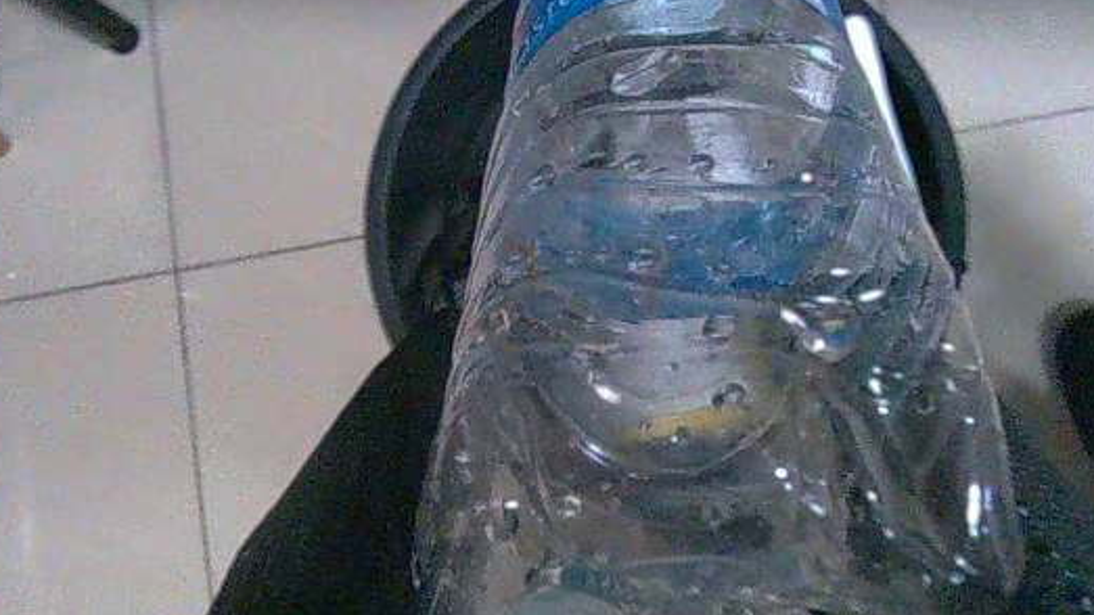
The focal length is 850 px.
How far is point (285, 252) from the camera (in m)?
0.629
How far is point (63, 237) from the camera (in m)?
0.645
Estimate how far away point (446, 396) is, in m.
0.076
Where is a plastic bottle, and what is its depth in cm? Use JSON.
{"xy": [735, 283], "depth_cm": 7.5}
